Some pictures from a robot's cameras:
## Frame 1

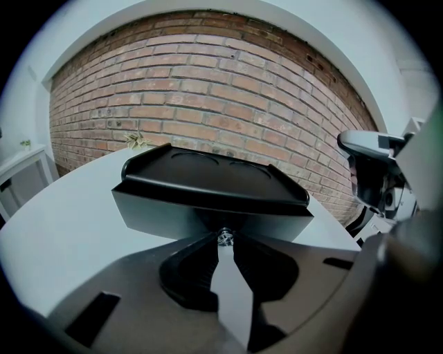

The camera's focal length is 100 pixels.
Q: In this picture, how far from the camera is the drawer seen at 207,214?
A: about 10.5 cm
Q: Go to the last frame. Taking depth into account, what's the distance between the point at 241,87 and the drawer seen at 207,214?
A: about 44.8 cm
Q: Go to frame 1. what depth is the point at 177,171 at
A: about 13.0 cm
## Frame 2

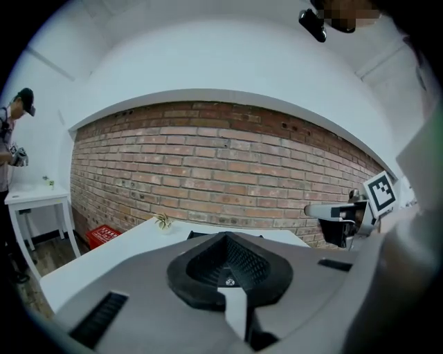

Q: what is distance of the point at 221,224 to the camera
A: about 53.6 cm
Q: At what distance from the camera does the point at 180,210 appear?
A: about 53.8 cm
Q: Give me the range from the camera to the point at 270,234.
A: about 48.1 cm
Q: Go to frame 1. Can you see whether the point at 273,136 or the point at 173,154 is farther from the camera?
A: the point at 273,136
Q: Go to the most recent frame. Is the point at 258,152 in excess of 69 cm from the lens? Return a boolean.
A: false
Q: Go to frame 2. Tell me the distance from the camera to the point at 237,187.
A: about 53.7 cm
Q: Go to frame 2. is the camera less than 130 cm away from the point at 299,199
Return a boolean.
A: true
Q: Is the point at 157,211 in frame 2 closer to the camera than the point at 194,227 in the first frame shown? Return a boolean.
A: false
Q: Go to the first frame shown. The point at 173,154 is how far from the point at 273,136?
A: about 40.7 cm
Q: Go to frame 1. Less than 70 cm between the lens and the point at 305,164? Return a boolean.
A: true
